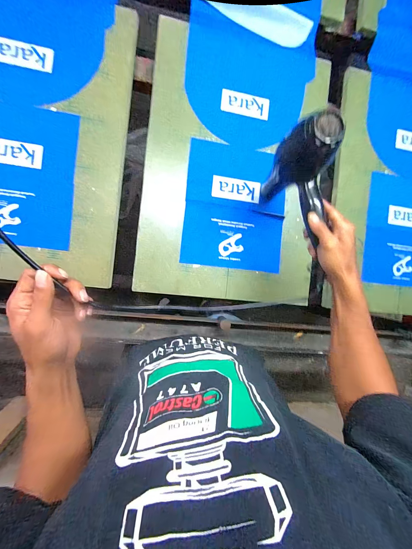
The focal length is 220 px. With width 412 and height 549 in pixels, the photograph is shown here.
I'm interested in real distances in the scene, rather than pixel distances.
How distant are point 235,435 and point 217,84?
2.336 feet

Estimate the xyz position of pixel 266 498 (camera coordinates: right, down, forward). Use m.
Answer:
(0.045, 0.165, 0.163)

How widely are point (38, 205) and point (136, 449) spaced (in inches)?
20.86

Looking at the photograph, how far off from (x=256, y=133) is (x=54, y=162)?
482mm

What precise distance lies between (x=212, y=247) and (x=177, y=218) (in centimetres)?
10.8

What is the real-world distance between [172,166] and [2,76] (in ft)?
1.362

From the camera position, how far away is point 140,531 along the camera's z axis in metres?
0.150

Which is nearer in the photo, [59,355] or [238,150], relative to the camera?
[59,355]

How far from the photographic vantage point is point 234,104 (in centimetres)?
54.7

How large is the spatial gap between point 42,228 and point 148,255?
0.809 ft

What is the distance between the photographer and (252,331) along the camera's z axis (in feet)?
1.886

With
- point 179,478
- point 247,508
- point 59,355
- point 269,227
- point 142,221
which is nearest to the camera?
point 247,508

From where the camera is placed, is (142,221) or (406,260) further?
(406,260)

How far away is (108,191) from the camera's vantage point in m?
0.504

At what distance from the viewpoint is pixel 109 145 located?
498 mm

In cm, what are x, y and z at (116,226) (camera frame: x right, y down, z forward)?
(-20.9, -11.4, 52.1)

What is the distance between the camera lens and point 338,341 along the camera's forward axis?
370 mm

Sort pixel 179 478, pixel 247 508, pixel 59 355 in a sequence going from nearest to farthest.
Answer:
pixel 247 508, pixel 179 478, pixel 59 355

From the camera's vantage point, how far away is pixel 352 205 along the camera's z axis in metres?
0.586

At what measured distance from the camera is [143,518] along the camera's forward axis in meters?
0.157

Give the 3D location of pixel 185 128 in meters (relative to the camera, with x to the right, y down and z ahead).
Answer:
(-0.049, -0.348, 0.529)

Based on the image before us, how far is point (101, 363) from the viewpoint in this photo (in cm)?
48.0
